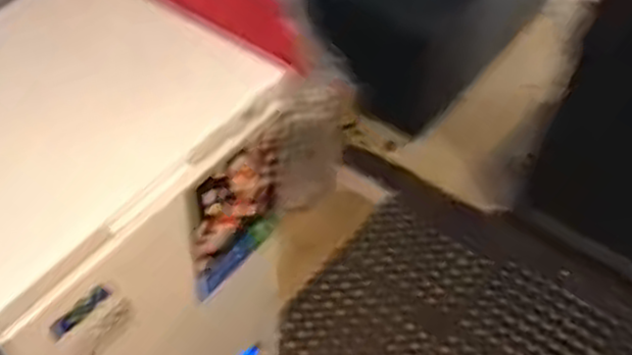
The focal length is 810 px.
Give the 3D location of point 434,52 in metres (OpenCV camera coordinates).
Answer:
(0.298, -0.324, 2.188)

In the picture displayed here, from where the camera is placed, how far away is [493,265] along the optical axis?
6.194 ft

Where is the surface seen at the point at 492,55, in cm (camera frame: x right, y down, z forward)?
(45.8, -32.4, 226.4)

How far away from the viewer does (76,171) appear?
1373 millimetres

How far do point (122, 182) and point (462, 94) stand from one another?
1.172 meters

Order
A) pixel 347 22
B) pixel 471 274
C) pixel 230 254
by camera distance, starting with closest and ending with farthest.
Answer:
pixel 230 254, pixel 471 274, pixel 347 22

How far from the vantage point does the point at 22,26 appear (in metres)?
1.246

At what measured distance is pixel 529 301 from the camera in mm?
1853

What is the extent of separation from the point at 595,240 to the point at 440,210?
33.7 cm

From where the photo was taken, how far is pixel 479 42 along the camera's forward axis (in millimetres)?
2216

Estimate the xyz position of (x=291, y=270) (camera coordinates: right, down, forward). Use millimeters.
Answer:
(-60, 215, 1866)

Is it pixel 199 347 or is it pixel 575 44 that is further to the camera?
pixel 575 44

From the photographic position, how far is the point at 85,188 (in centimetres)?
139.2

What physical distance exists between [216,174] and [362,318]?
0.799 metres

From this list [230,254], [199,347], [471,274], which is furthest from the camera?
[471,274]

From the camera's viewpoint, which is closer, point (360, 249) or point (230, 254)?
point (230, 254)

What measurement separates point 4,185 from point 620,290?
4.104 ft

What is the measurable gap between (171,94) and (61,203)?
0.279 meters

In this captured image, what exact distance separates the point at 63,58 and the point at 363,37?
990mm

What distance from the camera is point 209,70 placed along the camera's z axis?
4.763 feet

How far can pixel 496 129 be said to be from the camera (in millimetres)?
2295

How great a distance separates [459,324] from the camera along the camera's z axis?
1840 millimetres

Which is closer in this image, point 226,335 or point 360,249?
point 226,335
